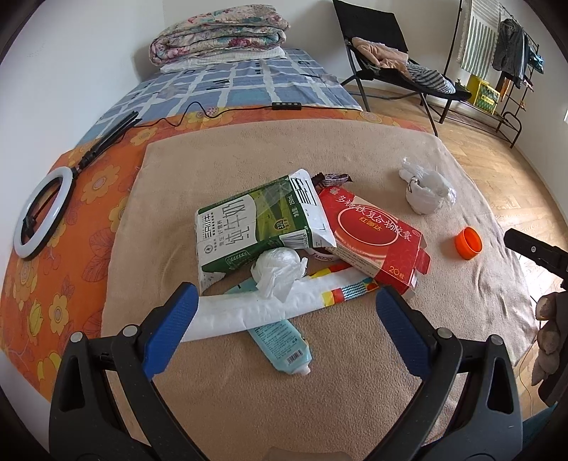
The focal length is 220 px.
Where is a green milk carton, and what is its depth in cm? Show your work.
Location: (256, 227)
Edges: (196, 249), (322, 205)
Size in the image = √((322 − 196)² + (249 − 205)²) = 133 px
True size ≈ 12.8 cm
Distance = focal length × true size / size in the image = 220 × 12.8 / 133 = 21.2 cm
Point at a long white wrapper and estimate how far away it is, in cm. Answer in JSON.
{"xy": [269, 312], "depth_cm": 17.5}
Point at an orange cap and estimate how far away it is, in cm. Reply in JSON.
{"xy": [468, 243], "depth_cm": 24.1}
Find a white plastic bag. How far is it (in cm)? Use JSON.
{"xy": [424, 193], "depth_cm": 25.2}
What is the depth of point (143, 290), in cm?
19.6
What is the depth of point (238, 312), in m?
0.169
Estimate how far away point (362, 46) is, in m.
0.858
